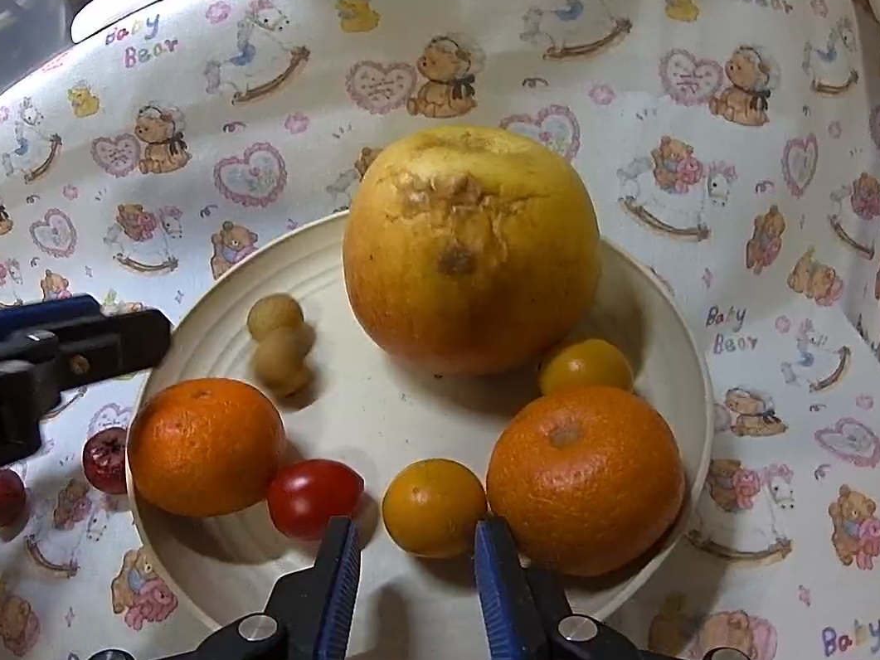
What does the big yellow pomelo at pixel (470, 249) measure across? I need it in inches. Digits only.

3.1

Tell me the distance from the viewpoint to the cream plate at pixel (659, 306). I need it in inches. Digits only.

6.4

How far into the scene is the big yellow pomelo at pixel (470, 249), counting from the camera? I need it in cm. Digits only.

12.9

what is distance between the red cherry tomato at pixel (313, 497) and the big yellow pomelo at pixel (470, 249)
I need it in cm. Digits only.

7.9

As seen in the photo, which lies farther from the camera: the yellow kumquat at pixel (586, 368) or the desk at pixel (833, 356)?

desk

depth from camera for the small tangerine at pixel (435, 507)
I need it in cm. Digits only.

12.1

